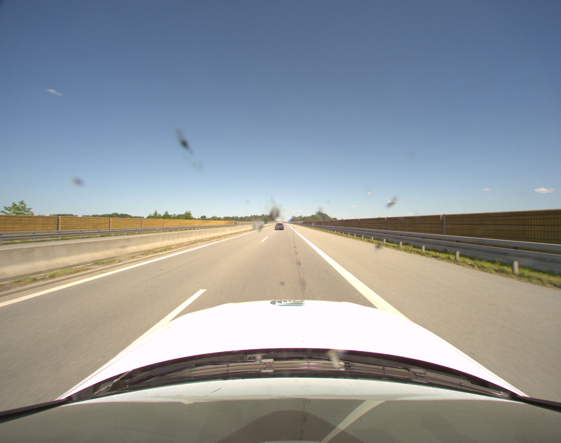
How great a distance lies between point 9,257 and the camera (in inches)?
222

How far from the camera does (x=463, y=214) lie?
31.4 ft

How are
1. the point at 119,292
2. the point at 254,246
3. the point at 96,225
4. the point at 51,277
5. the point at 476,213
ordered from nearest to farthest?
1. the point at 119,292
2. the point at 51,277
3. the point at 476,213
4. the point at 254,246
5. the point at 96,225

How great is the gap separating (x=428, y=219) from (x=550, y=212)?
5.45 meters

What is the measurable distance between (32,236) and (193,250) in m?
16.4

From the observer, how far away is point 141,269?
7102 millimetres

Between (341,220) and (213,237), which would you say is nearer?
(213,237)

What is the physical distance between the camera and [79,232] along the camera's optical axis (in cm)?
2125

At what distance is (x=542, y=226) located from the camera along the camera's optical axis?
21.8ft

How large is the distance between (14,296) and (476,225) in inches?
579

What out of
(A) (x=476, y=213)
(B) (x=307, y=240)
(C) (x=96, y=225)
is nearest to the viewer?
(A) (x=476, y=213)

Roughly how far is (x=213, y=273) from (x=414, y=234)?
9.92m

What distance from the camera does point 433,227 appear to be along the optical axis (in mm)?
11486

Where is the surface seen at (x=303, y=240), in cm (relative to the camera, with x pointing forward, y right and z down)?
(1731, 157, 165)

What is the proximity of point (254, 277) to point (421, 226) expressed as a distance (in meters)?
11.2

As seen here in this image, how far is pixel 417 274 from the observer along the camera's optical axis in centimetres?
588

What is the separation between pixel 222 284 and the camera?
17.2 ft

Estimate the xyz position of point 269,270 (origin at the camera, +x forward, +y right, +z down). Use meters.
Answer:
(6.66, -0.46, 1.56)

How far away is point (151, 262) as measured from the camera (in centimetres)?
847

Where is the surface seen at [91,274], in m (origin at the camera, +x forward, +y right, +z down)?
(6.59, -6.06, 1.67)

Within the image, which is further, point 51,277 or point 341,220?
point 341,220

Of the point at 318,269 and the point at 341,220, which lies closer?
the point at 318,269

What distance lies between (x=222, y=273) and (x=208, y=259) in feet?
9.98
